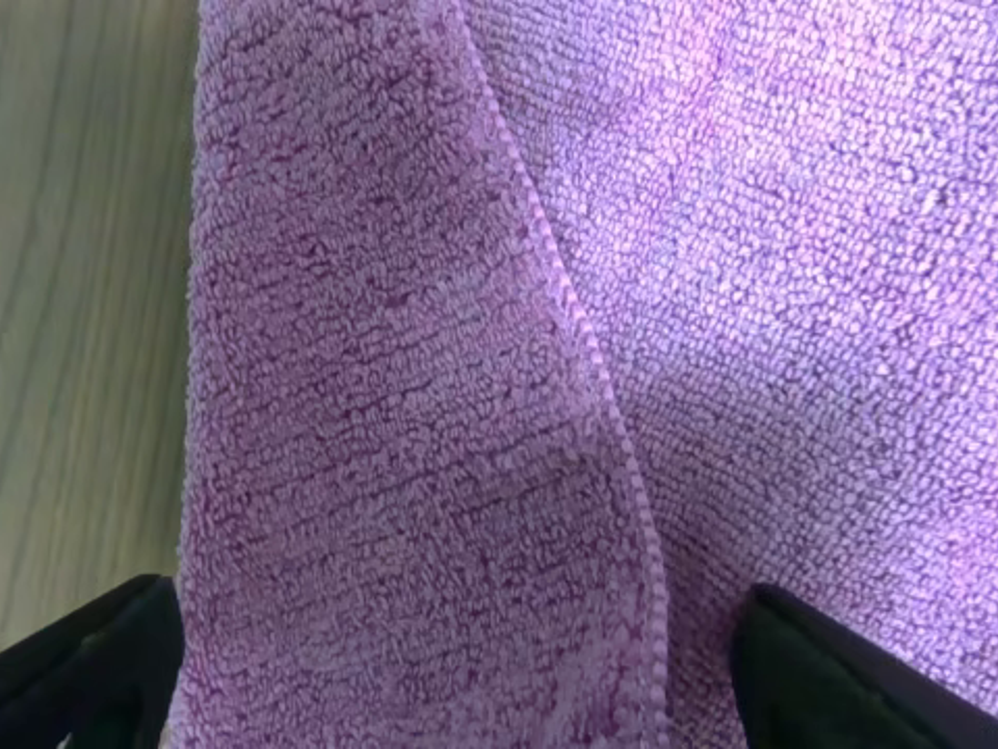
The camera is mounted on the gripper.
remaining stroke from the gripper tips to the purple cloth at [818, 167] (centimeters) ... 2.6
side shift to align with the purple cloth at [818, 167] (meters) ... 0.052 to the right
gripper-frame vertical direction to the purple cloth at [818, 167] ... up
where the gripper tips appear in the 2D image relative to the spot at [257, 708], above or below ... above
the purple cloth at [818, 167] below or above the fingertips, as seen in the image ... above
